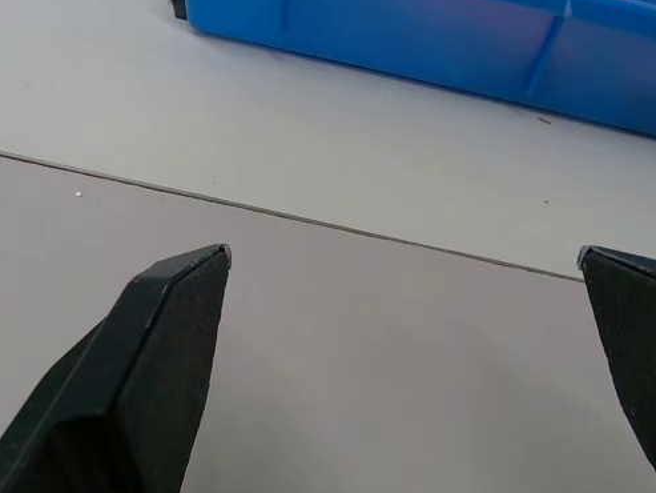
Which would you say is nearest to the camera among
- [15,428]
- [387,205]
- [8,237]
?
[15,428]

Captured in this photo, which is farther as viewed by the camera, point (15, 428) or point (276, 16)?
point (276, 16)

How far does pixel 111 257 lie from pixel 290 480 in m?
0.084

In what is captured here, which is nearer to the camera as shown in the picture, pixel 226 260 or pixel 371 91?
pixel 226 260

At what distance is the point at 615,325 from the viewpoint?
87mm

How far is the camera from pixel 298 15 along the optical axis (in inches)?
9.83

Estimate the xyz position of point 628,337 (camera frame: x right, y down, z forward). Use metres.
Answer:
(0.049, 0.015, 0.083)

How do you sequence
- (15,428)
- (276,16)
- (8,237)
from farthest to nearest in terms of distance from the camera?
(276,16) > (8,237) > (15,428)

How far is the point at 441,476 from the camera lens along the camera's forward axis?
11.8cm

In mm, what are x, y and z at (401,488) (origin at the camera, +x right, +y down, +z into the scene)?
(16, 53, 116)

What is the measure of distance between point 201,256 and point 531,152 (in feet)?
0.654

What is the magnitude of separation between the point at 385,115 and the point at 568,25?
3.69 inches

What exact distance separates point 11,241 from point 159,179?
0.159ft

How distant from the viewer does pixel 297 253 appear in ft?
0.551

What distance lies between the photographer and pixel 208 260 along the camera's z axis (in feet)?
0.304

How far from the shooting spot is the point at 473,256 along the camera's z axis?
178mm

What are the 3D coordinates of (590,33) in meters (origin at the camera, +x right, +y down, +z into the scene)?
(0.122, -0.099, 0.233)

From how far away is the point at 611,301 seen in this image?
8.9 cm

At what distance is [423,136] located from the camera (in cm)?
23.7

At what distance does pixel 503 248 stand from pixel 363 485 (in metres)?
0.102

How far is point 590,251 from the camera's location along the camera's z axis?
95mm

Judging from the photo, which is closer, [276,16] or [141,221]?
[141,221]

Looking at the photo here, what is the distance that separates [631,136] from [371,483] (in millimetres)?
250
